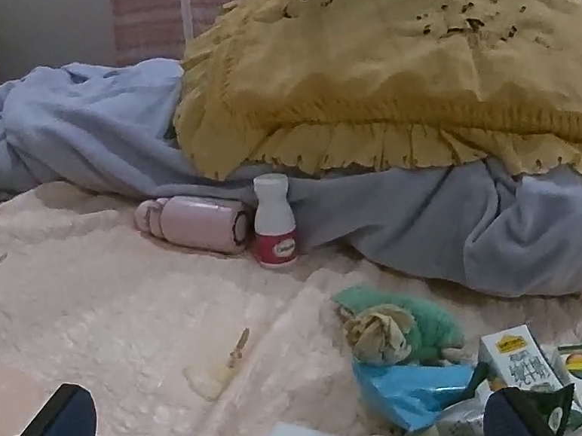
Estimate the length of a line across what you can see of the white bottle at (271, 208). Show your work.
Actual size ≈ 11.0 cm
Endpoints: (270, 174), (275, 267)
Size in the image = √((275 - 270)² + (267 - 174)²) = 93 px
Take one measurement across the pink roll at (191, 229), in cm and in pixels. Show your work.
Actual size ≈ 6.5 cm
Endpoints: (190, 248), (195, 197)
Size in the image = √((195 - 190)² + (248 - 197)²) = 51 px
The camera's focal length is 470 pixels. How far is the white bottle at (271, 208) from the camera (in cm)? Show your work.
Distance from the camera = focal length · actual size / size in the image = 470 · 11.0 / 93 = 55.6 cm
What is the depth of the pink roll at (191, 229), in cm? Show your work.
Distance from the camera = focal length · actual size / size in the image = 470 · 6.5 / 51 = 59.9 cm
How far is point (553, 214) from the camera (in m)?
0.381
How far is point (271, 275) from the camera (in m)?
0.536
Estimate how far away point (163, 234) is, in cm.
59.7
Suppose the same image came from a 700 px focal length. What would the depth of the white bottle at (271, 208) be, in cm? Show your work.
Distance from the camera = focal length · actual size / size in the image = 700 · 11.0 / 93 = 82.8 cm
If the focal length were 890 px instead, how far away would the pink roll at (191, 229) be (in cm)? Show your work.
Distance from the camera = focal length · actual size / size in the image = 890 · 6.5 / 51 = 113.4 cm
